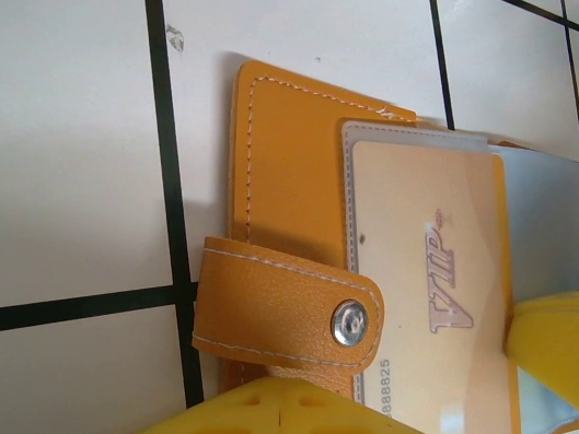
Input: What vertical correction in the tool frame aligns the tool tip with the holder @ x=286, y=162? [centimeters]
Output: up: 4.4cm
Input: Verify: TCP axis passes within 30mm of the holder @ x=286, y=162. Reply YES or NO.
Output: NO
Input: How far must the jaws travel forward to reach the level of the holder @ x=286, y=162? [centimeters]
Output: approx. 2.9cm
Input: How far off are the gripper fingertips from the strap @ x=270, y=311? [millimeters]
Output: approx. 26mm
